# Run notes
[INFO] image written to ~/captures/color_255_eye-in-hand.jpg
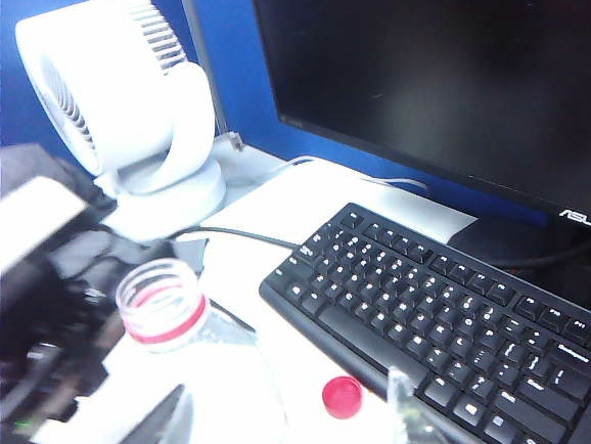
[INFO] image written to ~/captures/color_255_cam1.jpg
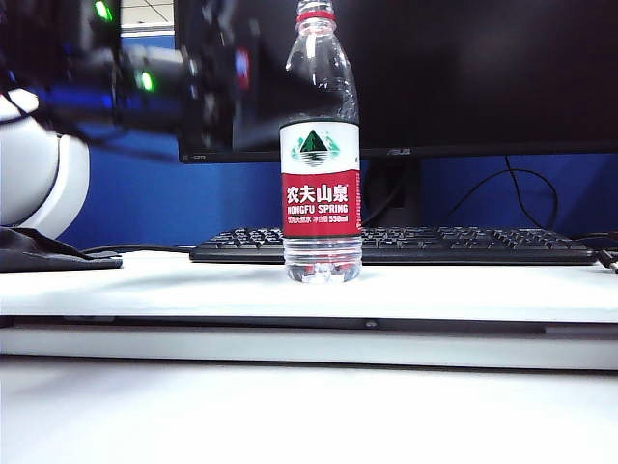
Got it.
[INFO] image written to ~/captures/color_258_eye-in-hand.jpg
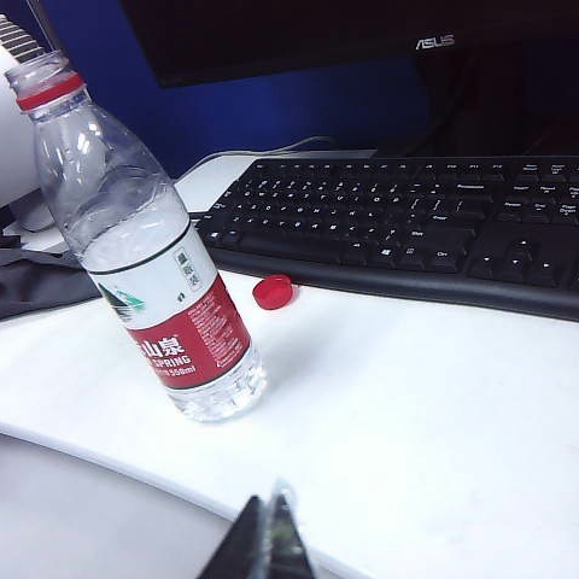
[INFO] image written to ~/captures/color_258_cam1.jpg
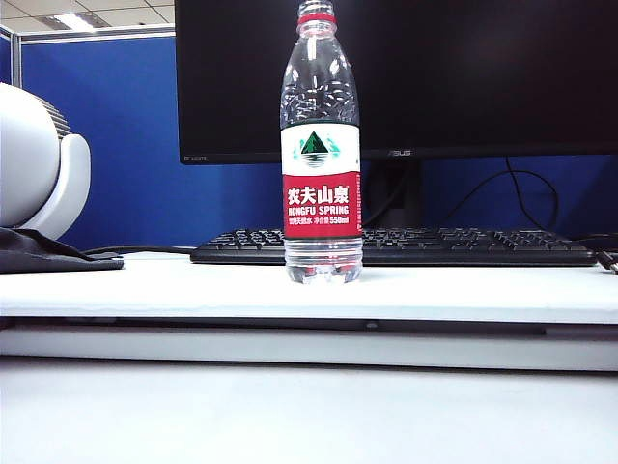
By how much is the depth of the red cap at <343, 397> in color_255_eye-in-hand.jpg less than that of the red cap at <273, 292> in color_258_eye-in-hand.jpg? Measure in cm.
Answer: 7.4 cm
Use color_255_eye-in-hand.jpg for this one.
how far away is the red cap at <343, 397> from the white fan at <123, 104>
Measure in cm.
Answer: 39.7 cm
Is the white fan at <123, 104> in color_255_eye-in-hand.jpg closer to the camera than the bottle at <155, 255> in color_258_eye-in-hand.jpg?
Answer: no
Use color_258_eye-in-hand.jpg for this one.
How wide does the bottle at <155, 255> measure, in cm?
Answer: 6.0 cm
